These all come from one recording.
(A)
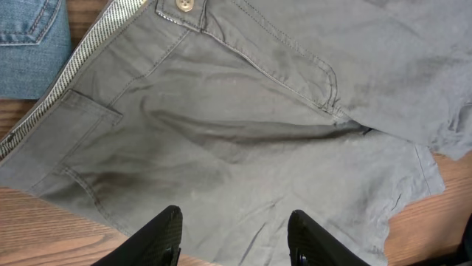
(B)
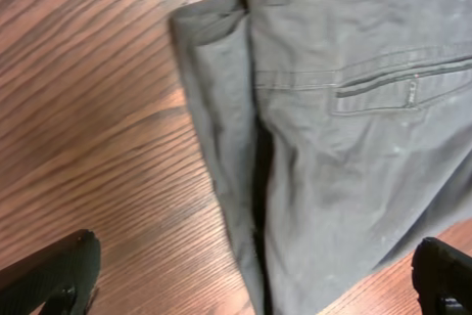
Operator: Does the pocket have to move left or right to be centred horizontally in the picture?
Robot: left
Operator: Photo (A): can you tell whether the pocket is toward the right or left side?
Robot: left
